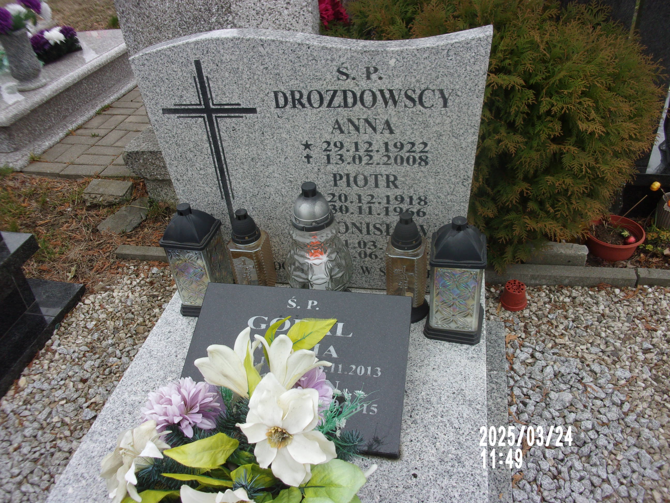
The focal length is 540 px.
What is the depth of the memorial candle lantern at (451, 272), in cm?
127.2
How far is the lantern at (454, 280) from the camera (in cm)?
127.2
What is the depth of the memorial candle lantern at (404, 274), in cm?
136.1
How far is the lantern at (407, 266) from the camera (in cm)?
136.1
